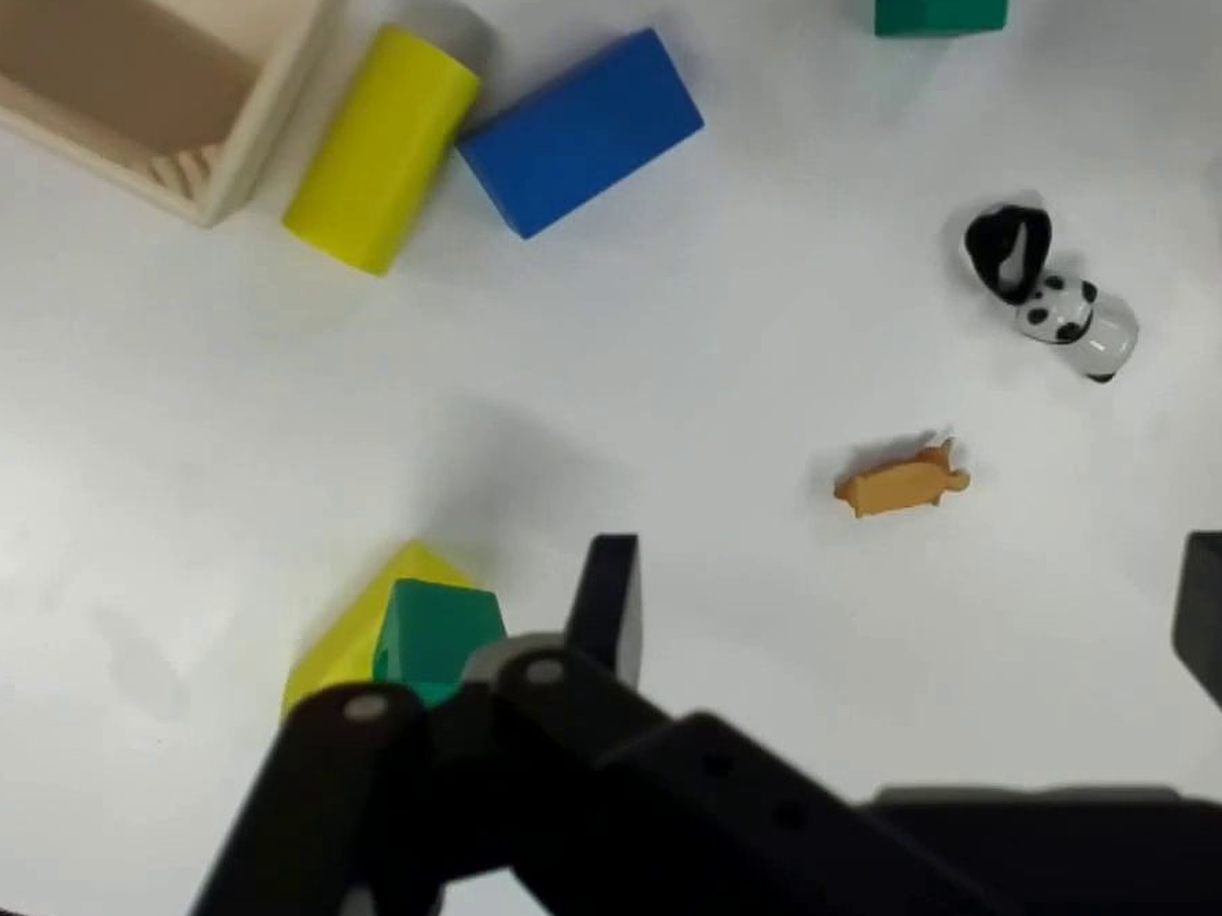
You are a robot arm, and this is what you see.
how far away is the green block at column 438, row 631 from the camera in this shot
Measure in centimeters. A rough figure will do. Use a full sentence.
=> Relative to the camera, the green block at column 438, row 631 sits at a depth of 26cm.
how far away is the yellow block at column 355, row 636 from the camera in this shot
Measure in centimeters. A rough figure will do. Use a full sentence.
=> Relative to the camera, the yellow block at column 355, row 636 sits at a depth of 29cm.
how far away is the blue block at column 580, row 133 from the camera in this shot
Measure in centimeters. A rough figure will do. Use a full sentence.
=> Relative to the camera, the blue block at column 580, row 133 sits at a depth of 27cm.
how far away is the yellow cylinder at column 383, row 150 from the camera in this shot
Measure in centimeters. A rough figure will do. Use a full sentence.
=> Relative to the camera, the yellow cylinder at column 383, row 150 sits at a depth of 26cm.
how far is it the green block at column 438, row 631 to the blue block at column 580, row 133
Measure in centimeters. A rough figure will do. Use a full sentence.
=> The Euclidean distance from the green block at column 438, row 631 to the blue block at column 580, row 133 measures 14cm.
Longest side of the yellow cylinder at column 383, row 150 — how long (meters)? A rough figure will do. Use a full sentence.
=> The longest side of the yellow cylinder at column 383, row 150 is approximately 0.06m.
